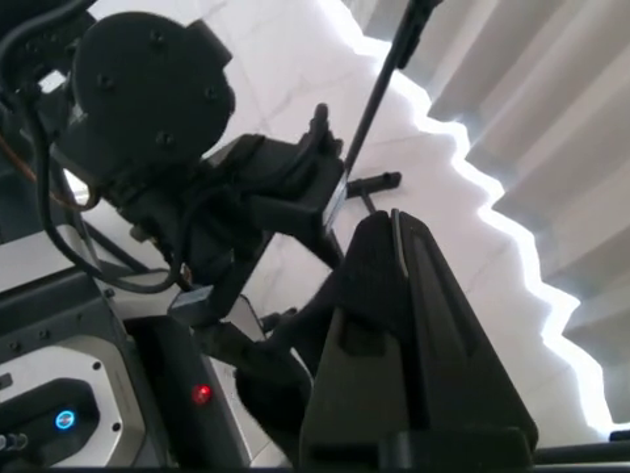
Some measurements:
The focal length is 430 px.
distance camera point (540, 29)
101.9 cm.
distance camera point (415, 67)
141.3 cm.
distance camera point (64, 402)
39.6 cm.
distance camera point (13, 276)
42.9 cm.
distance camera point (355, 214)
115.7 cm.
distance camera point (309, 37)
140.8 cm.
